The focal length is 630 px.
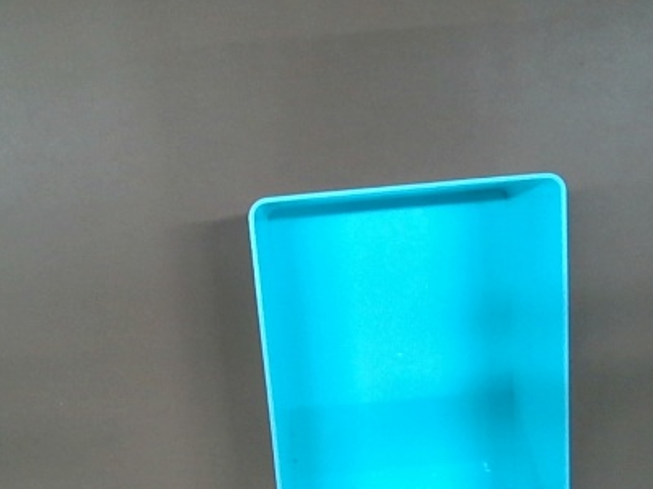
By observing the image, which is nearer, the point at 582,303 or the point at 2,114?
the point at 2,114

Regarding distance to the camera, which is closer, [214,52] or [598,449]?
[214,52]

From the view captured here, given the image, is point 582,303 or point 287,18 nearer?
point 287,18

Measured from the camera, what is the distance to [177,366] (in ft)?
1.91

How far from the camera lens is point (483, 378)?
60.0cm

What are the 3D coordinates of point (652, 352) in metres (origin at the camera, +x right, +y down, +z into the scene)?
(0.316, 0.105, 0.610)

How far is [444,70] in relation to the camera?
22.74 inches

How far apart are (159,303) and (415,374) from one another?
0.826ft

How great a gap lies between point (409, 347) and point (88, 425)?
31.7 centimetres

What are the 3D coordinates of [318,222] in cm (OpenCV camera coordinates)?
(-0.8, -1.9, 57.9)

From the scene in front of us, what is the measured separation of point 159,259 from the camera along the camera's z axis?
57.5cm

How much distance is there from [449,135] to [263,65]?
178mm

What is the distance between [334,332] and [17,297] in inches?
11.74

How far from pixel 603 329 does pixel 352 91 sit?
328mm

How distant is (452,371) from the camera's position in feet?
1.96

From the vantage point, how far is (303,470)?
59.8cm

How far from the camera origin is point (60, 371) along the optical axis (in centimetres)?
57.7

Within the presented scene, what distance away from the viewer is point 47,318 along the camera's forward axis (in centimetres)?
57.2

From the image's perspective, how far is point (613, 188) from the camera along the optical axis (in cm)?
59.5

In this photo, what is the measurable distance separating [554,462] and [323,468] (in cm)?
21.5

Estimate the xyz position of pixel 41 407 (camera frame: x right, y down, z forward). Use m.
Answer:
(-0.274, 0.156, 0.578)
